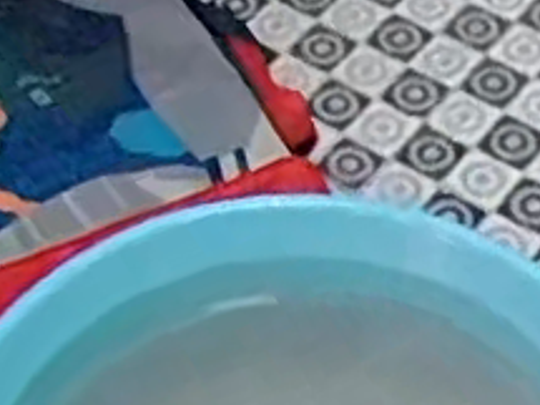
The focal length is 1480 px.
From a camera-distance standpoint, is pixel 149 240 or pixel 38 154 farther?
pixel 38 154

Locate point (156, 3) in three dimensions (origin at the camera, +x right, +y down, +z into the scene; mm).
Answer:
(-74, -130, 974)

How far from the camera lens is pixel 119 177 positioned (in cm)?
83.3

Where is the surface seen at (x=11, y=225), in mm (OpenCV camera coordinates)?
(-141, 12, 800)

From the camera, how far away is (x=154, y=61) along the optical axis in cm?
92.1

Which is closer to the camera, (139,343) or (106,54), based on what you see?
(139,343)

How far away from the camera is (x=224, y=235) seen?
76.2 centimetres

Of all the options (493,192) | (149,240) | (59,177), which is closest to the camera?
(149,240)

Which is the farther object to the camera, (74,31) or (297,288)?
(74,31)

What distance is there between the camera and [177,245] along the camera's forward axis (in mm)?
755

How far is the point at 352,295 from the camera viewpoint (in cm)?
79.7

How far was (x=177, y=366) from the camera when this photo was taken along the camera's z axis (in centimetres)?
78.3

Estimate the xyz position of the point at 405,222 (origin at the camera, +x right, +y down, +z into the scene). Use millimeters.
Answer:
(72, 11, 789)

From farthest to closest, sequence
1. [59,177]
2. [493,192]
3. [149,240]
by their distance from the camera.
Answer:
[493,192], [59,177], [149,240]

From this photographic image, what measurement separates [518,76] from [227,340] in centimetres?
32.4

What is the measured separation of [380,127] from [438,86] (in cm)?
5.4

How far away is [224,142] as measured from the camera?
2.861 ft

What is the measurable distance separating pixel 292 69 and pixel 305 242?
0.258m

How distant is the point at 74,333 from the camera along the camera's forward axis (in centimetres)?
73.9

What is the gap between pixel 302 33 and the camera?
1.036 meters

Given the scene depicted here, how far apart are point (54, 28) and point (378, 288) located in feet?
0.870

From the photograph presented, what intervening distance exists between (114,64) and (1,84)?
7.4 centimetres

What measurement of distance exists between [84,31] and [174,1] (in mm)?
88
